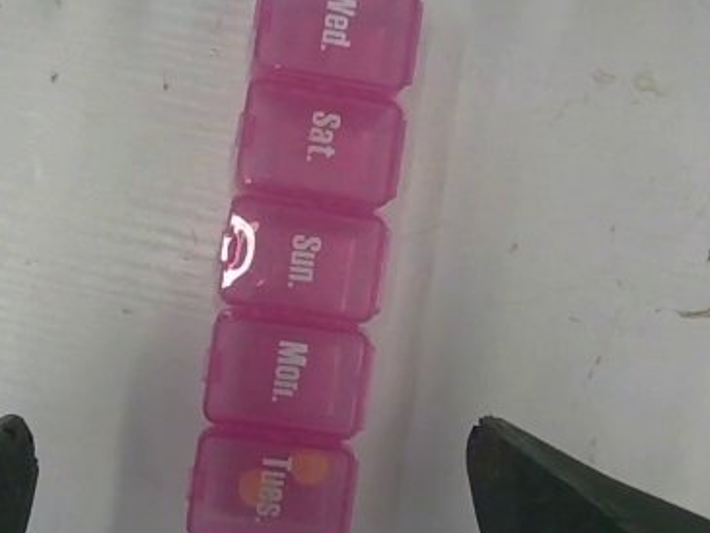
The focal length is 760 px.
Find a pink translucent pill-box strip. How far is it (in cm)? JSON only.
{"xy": [271, 495], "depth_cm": 18.0}
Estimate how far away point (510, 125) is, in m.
0.210
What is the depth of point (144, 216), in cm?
20.0
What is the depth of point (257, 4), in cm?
18.1
